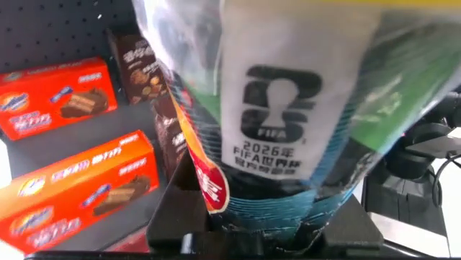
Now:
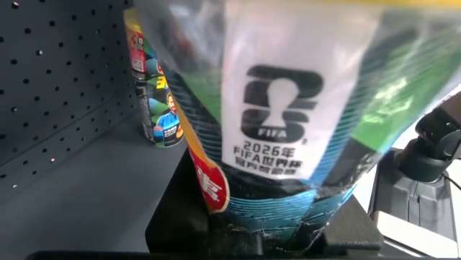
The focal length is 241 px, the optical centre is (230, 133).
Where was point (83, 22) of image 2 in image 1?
out of view
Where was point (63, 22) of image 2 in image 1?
out of view
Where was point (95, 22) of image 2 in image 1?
out of view
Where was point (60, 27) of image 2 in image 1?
out of view
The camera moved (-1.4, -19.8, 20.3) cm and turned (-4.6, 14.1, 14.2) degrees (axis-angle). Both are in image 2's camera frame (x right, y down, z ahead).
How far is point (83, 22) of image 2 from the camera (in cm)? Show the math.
Match in image 1: out of view, so can't triangulate
Depth by eye ≈ 26.8 cm
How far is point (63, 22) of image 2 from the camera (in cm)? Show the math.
Match in image 1: out of view, so can't triangulate
Depth by eye ≈ 24.8 cm
